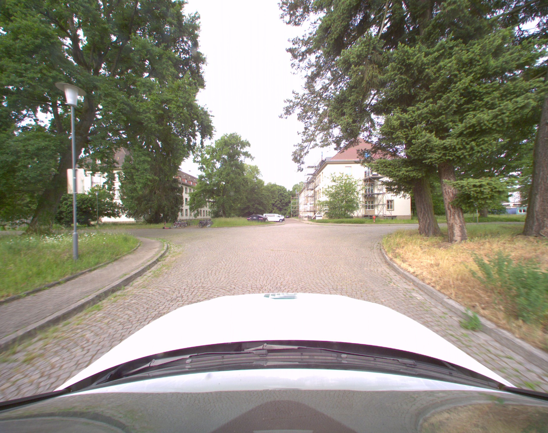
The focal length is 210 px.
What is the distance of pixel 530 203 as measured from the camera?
6820 mm

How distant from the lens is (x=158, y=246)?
1119cm

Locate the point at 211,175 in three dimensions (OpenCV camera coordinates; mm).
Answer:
(-15556, -9257, 48435)

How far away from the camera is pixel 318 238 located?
13.2 meters

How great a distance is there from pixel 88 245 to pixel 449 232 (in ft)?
43.0

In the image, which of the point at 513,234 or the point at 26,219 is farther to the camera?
the point at 26,219

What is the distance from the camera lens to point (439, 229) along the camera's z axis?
9.61 m

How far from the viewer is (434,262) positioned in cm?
523

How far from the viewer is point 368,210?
41513 mm

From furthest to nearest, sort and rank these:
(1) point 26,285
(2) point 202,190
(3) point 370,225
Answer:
(2) point 202,190, (3) point 370,225, (1) point 26,285

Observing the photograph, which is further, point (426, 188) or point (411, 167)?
point (426, 188)

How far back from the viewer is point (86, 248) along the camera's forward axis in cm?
714

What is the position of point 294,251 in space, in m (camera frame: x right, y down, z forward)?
(0.70, 1.48, 8.48)

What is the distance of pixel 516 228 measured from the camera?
789 cm

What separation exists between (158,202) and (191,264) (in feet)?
102

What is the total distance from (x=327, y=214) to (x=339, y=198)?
3534 millimetres

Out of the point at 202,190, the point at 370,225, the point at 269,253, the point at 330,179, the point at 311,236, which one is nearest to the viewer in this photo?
the point at 269,253

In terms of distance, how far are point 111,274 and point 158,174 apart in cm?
3340

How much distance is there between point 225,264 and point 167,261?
8.79ft

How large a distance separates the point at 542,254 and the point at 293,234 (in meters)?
12.1

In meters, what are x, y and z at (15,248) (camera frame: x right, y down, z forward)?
(-7.50, 0.94, 5.87)

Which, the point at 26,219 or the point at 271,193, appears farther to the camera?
the point at 271,193

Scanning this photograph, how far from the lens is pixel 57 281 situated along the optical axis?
479 centimetres
